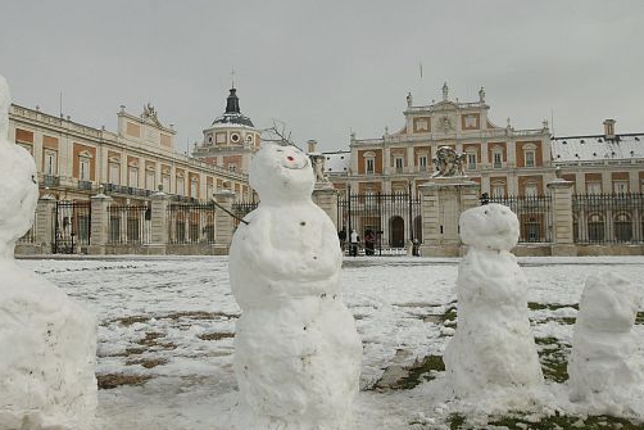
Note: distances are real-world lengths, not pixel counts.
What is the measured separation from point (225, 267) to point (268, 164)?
1301cm

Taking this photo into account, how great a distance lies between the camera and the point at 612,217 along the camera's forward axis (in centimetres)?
4038

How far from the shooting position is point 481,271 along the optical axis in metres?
3.65

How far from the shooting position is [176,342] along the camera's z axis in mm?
5340

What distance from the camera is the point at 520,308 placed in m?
3.66

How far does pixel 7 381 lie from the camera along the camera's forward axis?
2611mm

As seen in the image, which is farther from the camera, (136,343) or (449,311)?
(449,311)

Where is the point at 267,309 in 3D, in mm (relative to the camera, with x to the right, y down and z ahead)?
(-312, 531, 3080)

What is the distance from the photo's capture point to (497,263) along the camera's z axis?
12.0 ft

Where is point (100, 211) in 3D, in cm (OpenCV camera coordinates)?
(-1003, -17, 2405)

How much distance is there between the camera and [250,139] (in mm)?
60818

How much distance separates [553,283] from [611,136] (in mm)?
53417

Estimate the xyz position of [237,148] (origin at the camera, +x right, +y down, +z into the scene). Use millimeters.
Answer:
(-9381, -7400, 59700)

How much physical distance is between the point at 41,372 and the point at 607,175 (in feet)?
184

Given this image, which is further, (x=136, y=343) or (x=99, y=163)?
(x=99, y=163)

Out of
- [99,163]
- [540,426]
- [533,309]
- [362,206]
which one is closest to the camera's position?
[540,426]

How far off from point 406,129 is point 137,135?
24745 millimetres

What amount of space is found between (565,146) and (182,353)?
58021 mm

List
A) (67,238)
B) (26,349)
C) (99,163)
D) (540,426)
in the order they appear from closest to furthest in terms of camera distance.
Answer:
(26,349)
(540,426)
(67,238)
(99,163)

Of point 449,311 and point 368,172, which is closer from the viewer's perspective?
point 449,311

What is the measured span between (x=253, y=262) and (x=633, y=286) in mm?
2301

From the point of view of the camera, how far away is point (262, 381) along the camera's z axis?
2.99 m

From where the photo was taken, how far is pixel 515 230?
3674 millimetres
